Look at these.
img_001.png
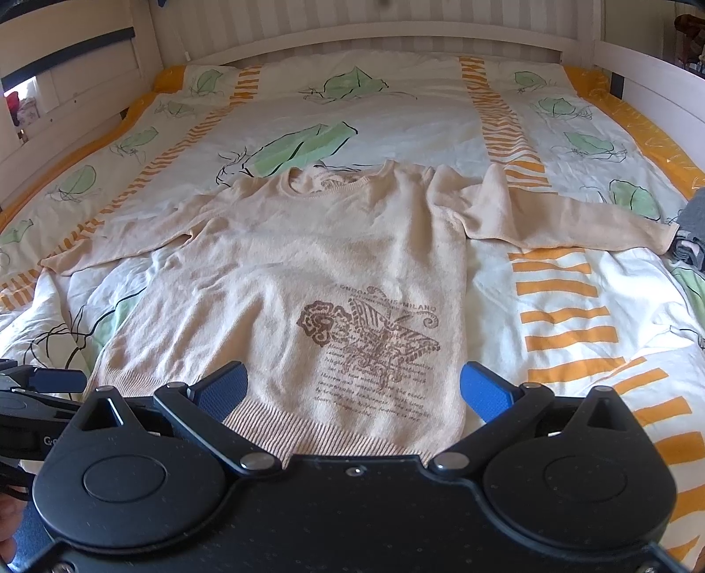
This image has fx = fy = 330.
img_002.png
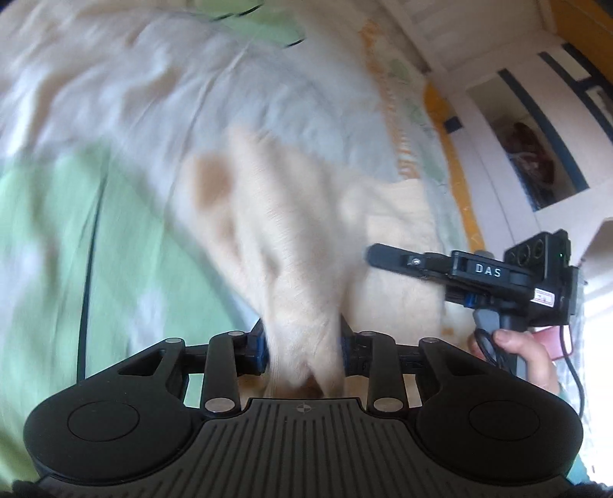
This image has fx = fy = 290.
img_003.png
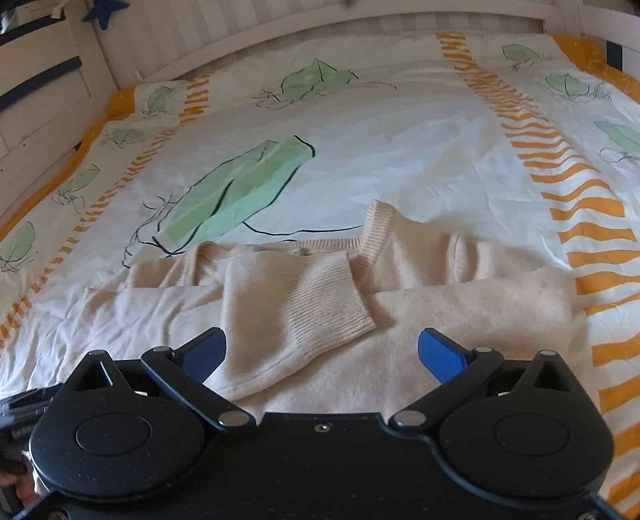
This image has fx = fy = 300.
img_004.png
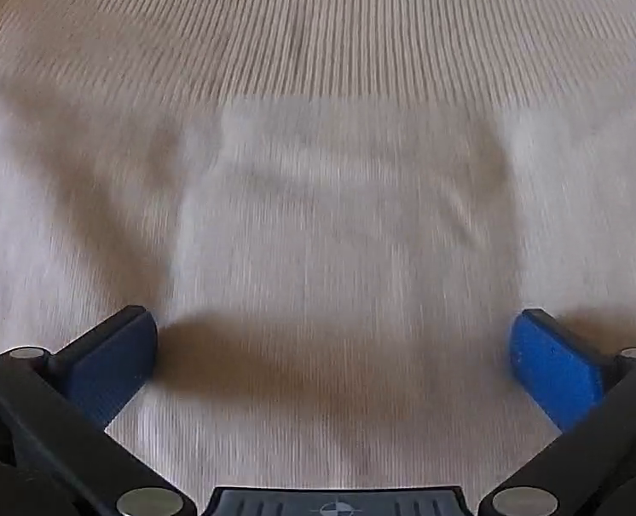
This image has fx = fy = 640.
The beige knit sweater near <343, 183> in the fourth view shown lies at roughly 0.18m from the camera.
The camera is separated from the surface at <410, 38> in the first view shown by 1.00m.
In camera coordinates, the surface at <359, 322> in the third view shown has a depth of 0.17m.
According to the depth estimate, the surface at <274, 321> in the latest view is 0.16m from the camera.
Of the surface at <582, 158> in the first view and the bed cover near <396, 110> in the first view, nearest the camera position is the surface at <582, 158> in the first view.
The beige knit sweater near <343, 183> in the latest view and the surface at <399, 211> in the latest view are 0.02m apart.
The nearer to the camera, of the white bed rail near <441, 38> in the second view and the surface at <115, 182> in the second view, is the surface at <115, 182> in the second view.
